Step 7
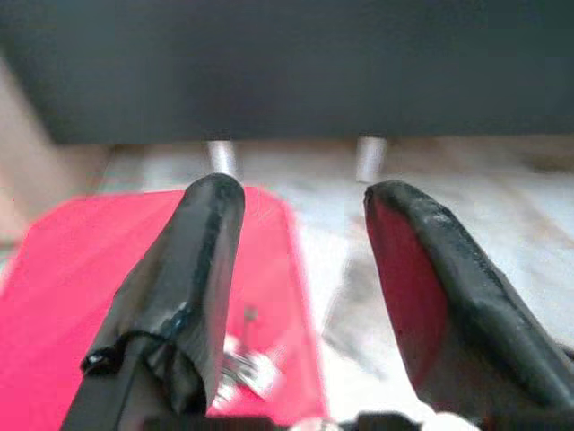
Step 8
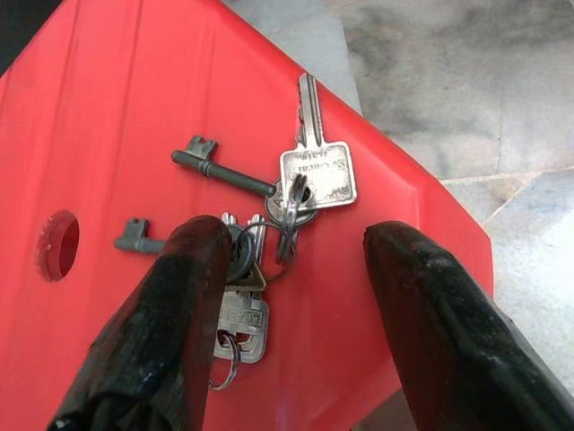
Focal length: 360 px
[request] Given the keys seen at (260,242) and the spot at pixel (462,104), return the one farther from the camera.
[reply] spot at pixel (462,104)
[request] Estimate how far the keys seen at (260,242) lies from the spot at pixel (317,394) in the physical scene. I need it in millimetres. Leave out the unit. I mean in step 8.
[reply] 47
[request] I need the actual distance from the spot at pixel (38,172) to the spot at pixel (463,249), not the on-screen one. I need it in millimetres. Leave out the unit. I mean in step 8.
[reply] 207
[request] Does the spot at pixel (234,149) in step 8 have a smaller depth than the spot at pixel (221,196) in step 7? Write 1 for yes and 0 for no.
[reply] 0
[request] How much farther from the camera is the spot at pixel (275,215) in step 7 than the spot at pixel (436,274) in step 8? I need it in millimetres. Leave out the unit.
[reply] 321
